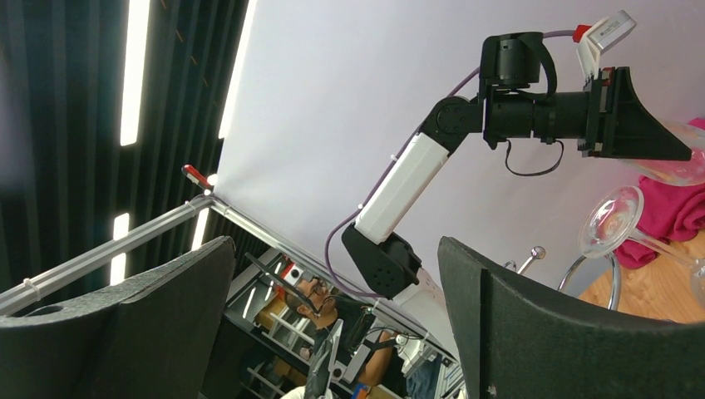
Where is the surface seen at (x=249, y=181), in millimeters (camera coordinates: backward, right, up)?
(-1023, -284, 45)

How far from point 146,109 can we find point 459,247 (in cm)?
248.2

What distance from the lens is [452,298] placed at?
12.9cm

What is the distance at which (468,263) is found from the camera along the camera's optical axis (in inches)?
4.46

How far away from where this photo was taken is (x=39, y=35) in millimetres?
1527

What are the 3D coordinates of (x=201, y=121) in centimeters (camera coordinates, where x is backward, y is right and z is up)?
(-269.2, -111.4, 57.1)

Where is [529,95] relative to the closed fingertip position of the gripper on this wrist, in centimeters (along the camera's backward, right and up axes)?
(-29.0, 22.9, 14.6)

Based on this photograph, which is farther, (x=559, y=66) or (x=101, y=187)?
(x=101, y=187)

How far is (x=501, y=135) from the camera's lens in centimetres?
45.8

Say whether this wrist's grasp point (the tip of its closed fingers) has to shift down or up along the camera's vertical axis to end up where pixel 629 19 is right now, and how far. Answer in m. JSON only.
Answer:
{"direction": "up", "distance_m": 0.217}

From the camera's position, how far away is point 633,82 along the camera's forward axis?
620 millimetres

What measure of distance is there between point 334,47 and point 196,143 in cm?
228.7

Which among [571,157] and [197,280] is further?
[571,157]

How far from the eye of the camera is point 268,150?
3.147 feet

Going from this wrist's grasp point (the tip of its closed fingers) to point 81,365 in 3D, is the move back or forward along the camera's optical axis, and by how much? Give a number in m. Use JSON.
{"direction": "back", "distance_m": 0.084}

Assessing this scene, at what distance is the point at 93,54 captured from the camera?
1.75m

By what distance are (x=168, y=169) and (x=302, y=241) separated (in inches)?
80.07

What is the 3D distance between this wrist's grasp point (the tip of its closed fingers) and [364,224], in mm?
389

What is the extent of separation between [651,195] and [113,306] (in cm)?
76.4

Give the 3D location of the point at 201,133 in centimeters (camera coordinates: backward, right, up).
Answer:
(-275.9, -114.1, 49.5)

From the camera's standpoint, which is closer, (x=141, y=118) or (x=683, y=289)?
(x=683, y=289)

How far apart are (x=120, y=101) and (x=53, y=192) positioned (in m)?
0.61

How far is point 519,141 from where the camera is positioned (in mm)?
723

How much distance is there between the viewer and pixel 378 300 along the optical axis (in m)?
0.99

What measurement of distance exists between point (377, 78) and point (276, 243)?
543 mm

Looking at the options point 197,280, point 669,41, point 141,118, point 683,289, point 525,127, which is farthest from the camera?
point 141,118

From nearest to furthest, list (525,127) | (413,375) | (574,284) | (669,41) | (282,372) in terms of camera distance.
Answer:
1. (525,127)
2. (669,41)
3. (574,284)
4. (413,375)
5. (282,372)
